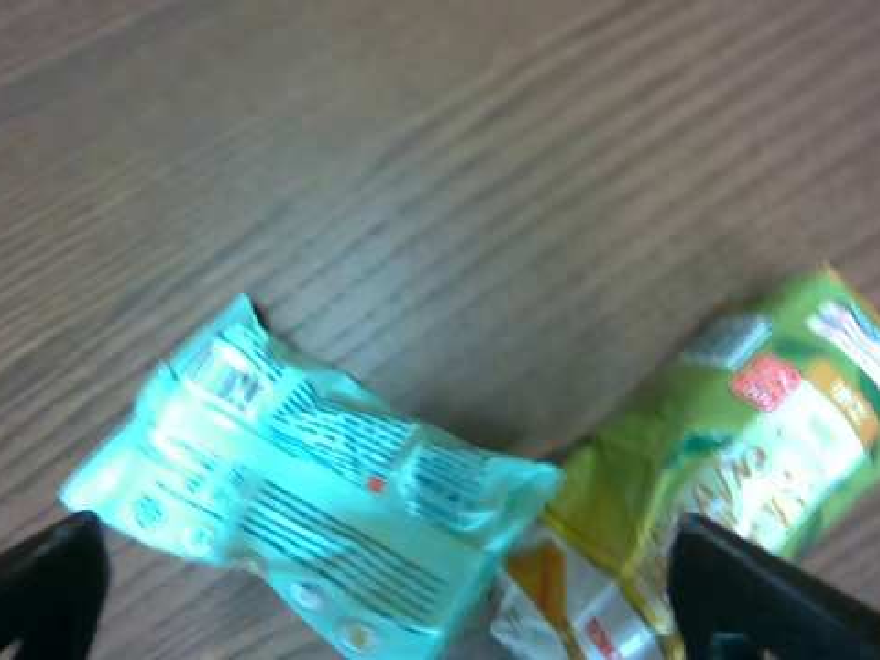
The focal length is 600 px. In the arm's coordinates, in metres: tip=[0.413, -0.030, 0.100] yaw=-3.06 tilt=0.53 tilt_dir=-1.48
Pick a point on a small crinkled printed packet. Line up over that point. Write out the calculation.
Small crinkled printed packet: at (266, 475)
Where the gripper would land: (387, 462)
Error right in the picture: about -0.036 m
Error up in the picture: about -0.001 m
Picture right, in the arm's axes = (cos(yaw), sin(yaw)) = (cos(-3.06), sin(-3.06)) = (-0.997, -0.082)
Picture up, in the arm's axes = (-sin(yaw), cos(yaw)) = (0.082, -0.997)
Move = error right * picture right + error up * picture up = -0.036 * (-0.997, -0.082) + (-0.001) * (0.082, -0.997) = (0.036, 0.004) m
Target = tip + move = (0.413, -0.030) + (0.036, 0.004) = (0.449, -0.026) m
Distance to move = sqrt(0.036^2 + 0.004^2) = 0.036 m
Already lined up (within 0.02 m)? 0.036 >= 0.02, so no
